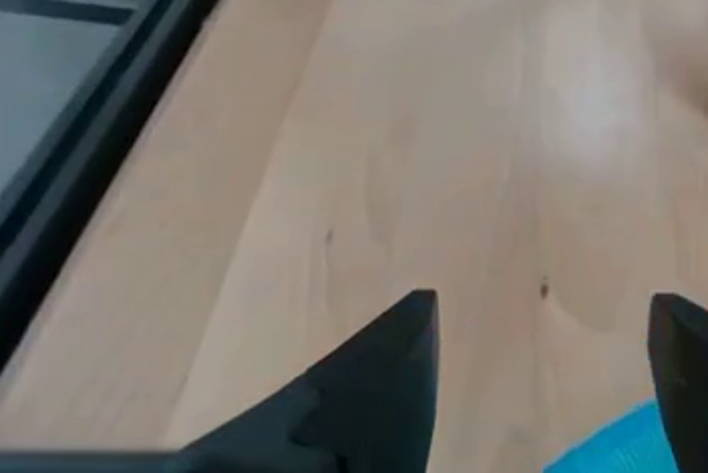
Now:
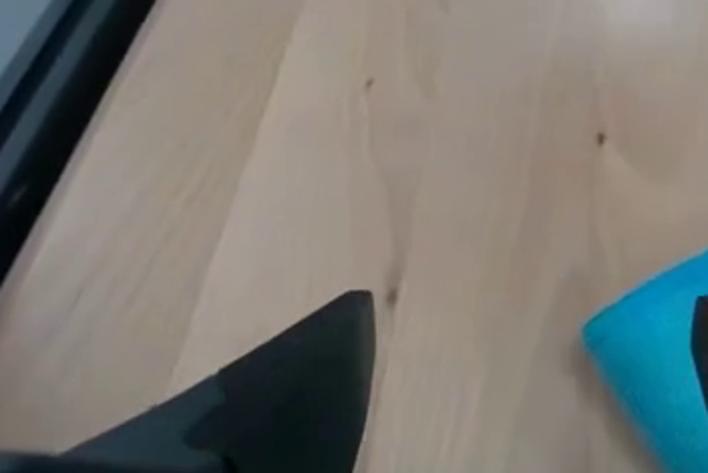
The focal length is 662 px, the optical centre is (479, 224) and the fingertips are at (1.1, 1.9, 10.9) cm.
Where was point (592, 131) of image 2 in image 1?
[536, 282]
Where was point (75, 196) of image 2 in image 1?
[39, 354]
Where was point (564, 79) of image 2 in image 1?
[511, 225]
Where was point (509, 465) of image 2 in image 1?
out of view
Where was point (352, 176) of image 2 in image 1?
[311, 330]
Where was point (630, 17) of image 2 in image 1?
[571, 163]
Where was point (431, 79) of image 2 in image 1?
[388, 228]
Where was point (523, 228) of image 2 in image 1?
[471, 383]
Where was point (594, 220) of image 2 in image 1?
[537, 374]
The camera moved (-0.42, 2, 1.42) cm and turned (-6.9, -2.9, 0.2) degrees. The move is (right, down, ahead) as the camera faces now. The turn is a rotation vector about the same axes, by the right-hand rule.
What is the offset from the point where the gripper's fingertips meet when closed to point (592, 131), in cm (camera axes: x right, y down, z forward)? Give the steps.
Match in image 1: (536, 282)
Lens distortion: small
With the camera's turn undone = (536, 282) rotated by (6.9, 2.9, -0.2) degrees = (570, 202)
Shift in y = 202 - 131 = 71 px
Pixels from centre = 202 - 224 = -22 px
Depth = (focal length * move down - pixels from centre * move ahead) / shift = (662 * 2 - (-22) * 1.42) / 71 = (1324 - (-31.24)) / 71 = 1355.24 / 71 = 19.1 cm
Right of the camera = (x - centre x) * depth / focal length = (592 - 479) * 19.1 / 662 = 3.3 cm
Down from the camera = (y - centre y) * depth / focal length = (131 - 224) * 19.1 / 662 = -2.7 cm
Offset = (right, down, depth) - fingertips = (3.3, -2.7, 19.1) - (1.1, 1.9, 10.9) = (2.2, -4.6, 8.2) cm
Between the fingers? no
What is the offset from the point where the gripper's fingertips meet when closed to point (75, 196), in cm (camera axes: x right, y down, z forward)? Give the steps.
Match in image 1: (39, 354)
Lens distortion: small
With the camera's turn undone = (39, 354) rotated by (6.9, 2.9, -0.2) degrees = (93, 271)
Shift in y = 271 - 196 = 75 px
Pixels from centre = 271 - 224 = 47 px
Depth = (focal length * move down - pixels from centre * move ahead) / shift = (662 * 2 - 47 * 1.42) / 75 = (1324 - 66.74) / 75 = 1257.26 / 75 = 16.8 cm
Right of the camera = (x - centre x) * depth / focal length = (75 - 479) * 16.8 / 662 = -10.3 cm
Down from the camera = (y - centre y) * depth / focal length = (196 - 224) * 16.8 / 662 = -0.7 cm
Offset = (right, down, depth) - fingertips = (-10.3, -0.7, 16.8) - (1.1, 1.9, 10.9) = (-11.4, -2.6, 5.9) cm
Between the fingers? no
